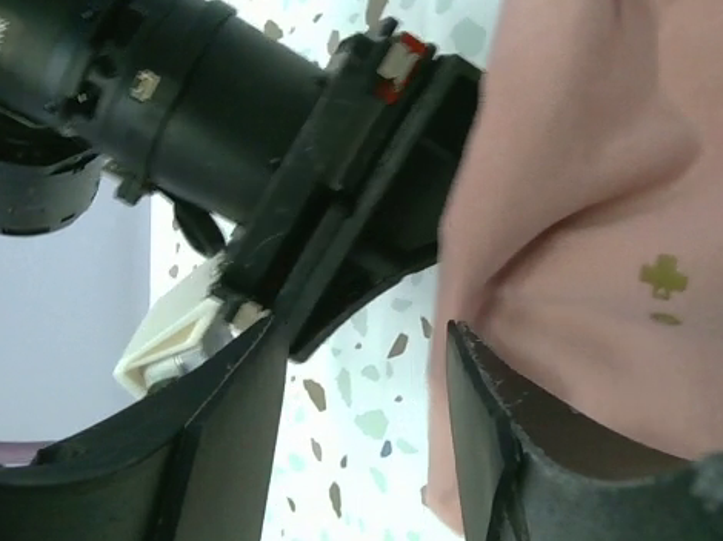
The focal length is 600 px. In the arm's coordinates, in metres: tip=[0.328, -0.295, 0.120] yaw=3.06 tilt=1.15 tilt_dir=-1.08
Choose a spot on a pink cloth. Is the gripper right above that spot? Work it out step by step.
Pink cloth: pixel (659, 235)
Going straight down, the gripper lands at: (557, 311)
Error right in the picture ≈ 0.032 m
Error up in the picture ≈ 0.025 m
Picture right, in the arm's axes = (cos(yaw), sin(yaw)) = (cos(3.06), sin(3.06)) = (-0.997, 0.082)
Picture up, in the arm's axes = (-sin(yaw), cos(yaw)) = (-0.082, -0.997)
Move = error right × picture right + error up × picture up = 0.032 × (-0.997, 0.082) + 0.025 × (-0.082, -0.997) = (-0.034, -0.022) m
Goal = tip + move = (0.328, -0.295) + (-0.034, -0.022) = (0.294, -0.317) m
Length of the move = √((-0.034)² + (-0.022)²) = 0.040 m
Lined up (within 0.02 m)? 0.040 ≥ 0.02, so no
